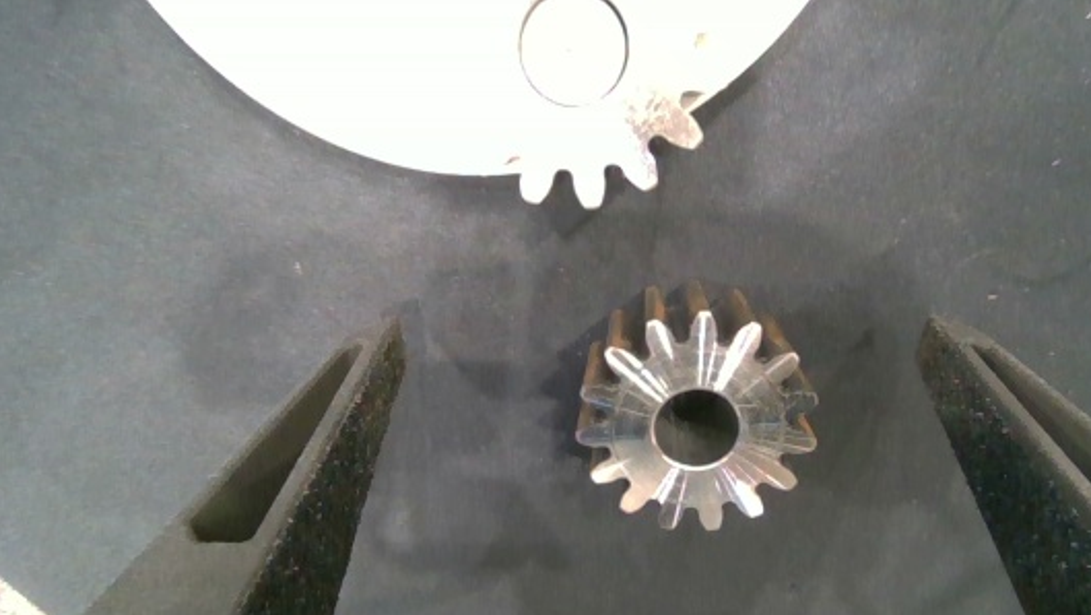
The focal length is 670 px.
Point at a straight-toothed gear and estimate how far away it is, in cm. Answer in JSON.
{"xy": [693, 426], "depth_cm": 12.4}
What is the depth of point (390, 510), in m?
0.156
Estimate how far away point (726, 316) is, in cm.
12.9
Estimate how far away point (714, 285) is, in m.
0.134
